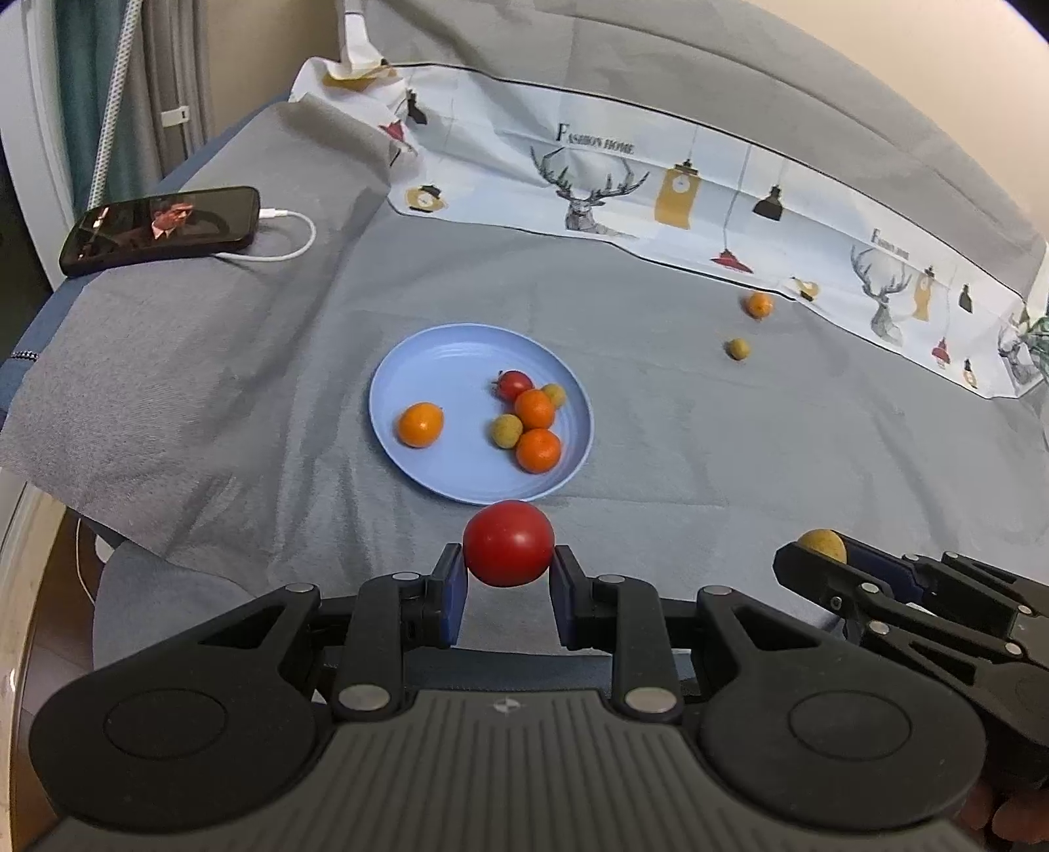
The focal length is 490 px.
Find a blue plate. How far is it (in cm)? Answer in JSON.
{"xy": [450, 367], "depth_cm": 44.4}
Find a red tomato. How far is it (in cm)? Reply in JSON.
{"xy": [508, 542], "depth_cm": 13.3}
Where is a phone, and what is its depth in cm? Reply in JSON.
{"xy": [198, 223], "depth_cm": 26.7}
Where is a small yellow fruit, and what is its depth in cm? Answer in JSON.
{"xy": [508, 430], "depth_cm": 40.0}
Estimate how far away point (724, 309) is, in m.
0.609
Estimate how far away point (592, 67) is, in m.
0.532
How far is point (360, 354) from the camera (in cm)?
43.9
